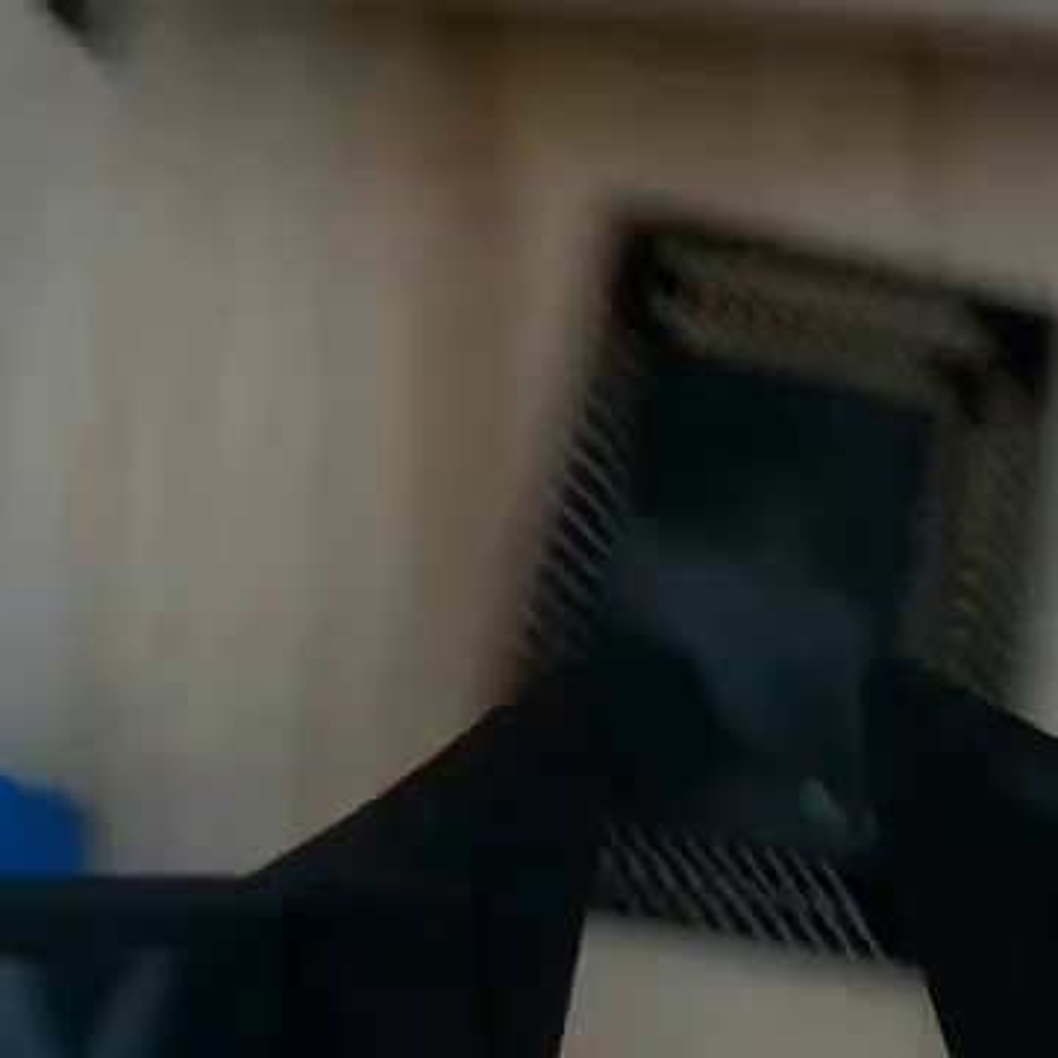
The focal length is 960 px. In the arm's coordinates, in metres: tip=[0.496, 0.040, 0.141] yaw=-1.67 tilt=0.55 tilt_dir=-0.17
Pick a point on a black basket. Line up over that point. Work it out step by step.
Black basket: at (818, 380)
Where the gripper would land: (684, 718)
Gap right in the picture ≈ 0.038 m
Gap up in the picture ≈ 0.092 m
Picture right, in the arm's axes = (cos(yaw), sin(yaw)) = (cos(-1.67), sin(-1.67)) = (-0.099, -0.995)
Picture up, in the arm's axes = (-sin(yaw), cos(yaw)) = (0.995, -0.099)
Move = gap right × picture right + gap up × picture up = 0.038 × (-0.099, -0.995) + 0.092 × (0.995, -0.099) = (0.088, -0.047) m
New position = tip + move = (0.496, 0.040) + (0.088, -0.047) = (0.584, -0.007) m
Distance to move = √(0.088² + (-0.047)²) = 0.100 m
Lined up before the move (within 0.02 m)? 0.100 ≥ 0.02, so no
